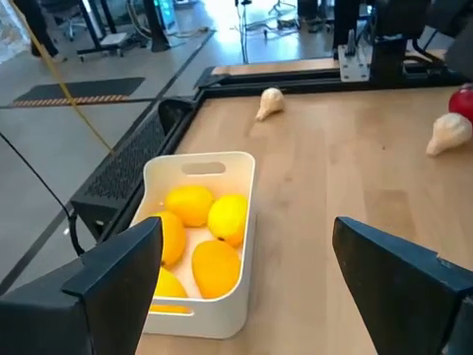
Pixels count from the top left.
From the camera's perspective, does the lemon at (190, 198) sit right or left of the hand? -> left
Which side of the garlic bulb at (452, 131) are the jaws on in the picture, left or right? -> left
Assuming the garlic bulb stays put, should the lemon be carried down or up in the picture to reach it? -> up
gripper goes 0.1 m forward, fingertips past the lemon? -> no
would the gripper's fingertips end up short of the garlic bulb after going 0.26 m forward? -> yes
